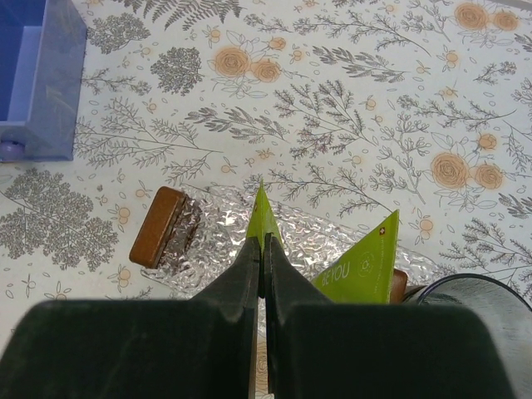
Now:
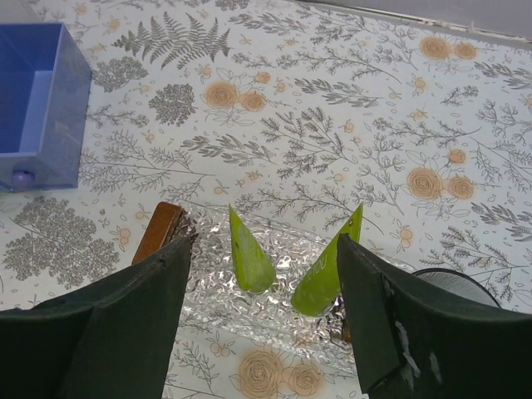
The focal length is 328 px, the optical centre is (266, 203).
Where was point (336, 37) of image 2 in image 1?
[361, 0]
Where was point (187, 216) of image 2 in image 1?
[191, 203]
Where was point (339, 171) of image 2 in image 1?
[358, 153]
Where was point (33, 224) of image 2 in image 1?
[25, 198]
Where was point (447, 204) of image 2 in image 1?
[473, 193]
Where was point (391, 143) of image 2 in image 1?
[415, 124]
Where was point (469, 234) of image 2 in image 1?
[494, 228]
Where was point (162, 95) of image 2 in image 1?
[166, 59]
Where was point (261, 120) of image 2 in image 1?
[274, 93]
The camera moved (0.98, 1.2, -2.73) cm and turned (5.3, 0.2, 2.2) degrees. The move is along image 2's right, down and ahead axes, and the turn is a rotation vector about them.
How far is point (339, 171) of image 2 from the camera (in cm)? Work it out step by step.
Match in image 1: (358, 153)
Lens distortion: small
With the camera's turn undone = (358, 153) rotated by (-5.3, -0.2, -2.2) degrees = (354, 180)
Shift in x = 354 - 339 = 15 px
Pixels from centre = 354 - 266 = 88 px
Depth = (focal length * move right - pixels from centre * move ahead) / shift = (328 * 0.98 - 88 * (-2.73)) / 15 = (321.44 - (-240.24)) / 15 = 561.68 / 15 = 37.4 cm
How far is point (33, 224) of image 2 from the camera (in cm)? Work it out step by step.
Match in image 1: (25, 198)
Lens distortion: small
With the camera's turn undone = (25, 198) rotated by (-5.3, -0.2, -2.2) degrees = (23, 238)
Shift in y = 238 - 224 = 14 px
Pixels from centre = 238 - 203 = 35 px
Depth = (focal length * move down - pixels from centre * move ahead) / shift = (328 * 1.2 - 35 * (-2.73)) / 14 = (393.6 - (-95.55)) / 14 = 489.15 / 14 = 34.9 cm
